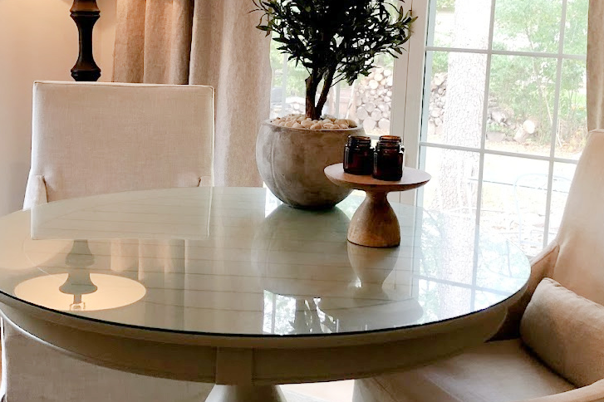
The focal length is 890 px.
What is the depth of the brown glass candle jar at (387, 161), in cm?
167.9
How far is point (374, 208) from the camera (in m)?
1.793
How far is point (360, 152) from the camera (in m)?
1.719
